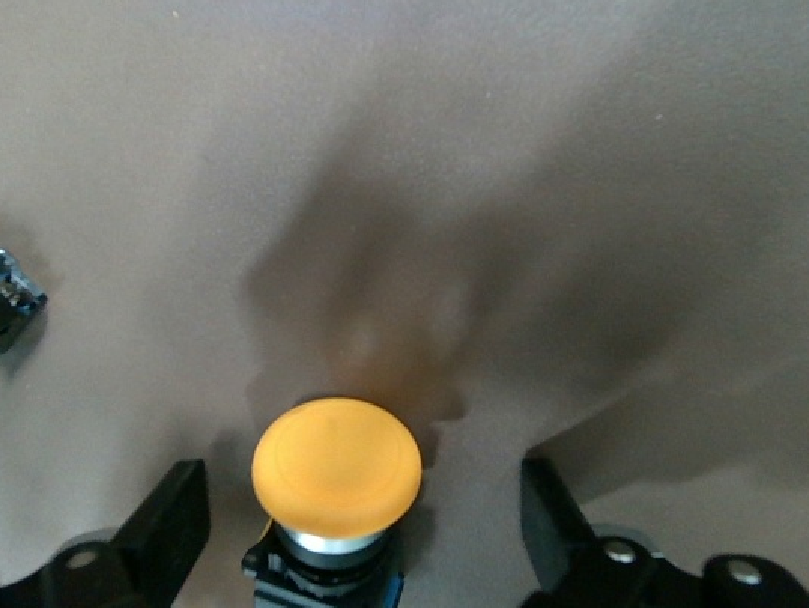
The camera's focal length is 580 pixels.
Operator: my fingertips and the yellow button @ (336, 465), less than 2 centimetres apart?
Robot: No.
